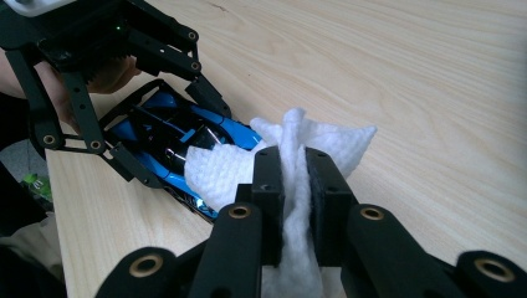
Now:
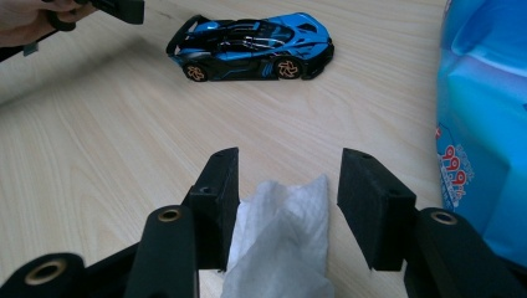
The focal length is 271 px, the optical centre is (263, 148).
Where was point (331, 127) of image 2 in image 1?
[410, 134]
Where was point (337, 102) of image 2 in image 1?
[414, 109]
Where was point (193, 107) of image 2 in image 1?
[255, 101]
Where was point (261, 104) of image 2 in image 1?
[330, 104]
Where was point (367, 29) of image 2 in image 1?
[441, 36]
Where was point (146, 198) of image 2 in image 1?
hidden
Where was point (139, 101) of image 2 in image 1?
hidden
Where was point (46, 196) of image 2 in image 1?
[106, 177]
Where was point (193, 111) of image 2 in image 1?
[256, 105]
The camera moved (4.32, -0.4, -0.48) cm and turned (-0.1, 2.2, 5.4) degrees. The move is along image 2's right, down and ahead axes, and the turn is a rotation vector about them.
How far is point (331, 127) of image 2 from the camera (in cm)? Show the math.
In image 1: (410, 134)
Lens distortion: small
Corrected for the turn = (410, 134) rotated by (0.1, -2.2, -5.4) degrees = (395, 121)
Parallax in x = 395 - 331 = 64 px
Pixels from centre = 395 - 263 = 132 px
Depth = (focal length * move right - pixels from centre * move ahead) / parallax = (271 * 4.32 - 132 * (-0.48)) / 64 = (1170.72 - (-63.36)) / 64 = 1234.08 / 64 = 19.3 cm
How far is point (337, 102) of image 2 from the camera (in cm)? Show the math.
In image 1: (414, 109)
Lens distortion: small
Corrected for the turn = (414, 109) rotated by (0.1, -2.2, -5.4) degrees = (396, 96)
Parallax in x = 396 - 337 = 59 px
Pixels from centre = 396 - 263 = 133 px
Depth = (focal length * move right - pixels from centre * move ahead) / parallax = (271 * 4.32 - 133 * (-0.48)) / 59 = (1170.72 - (-63.84)) / 59 = 1234.56 / 59 = 20.9 cm
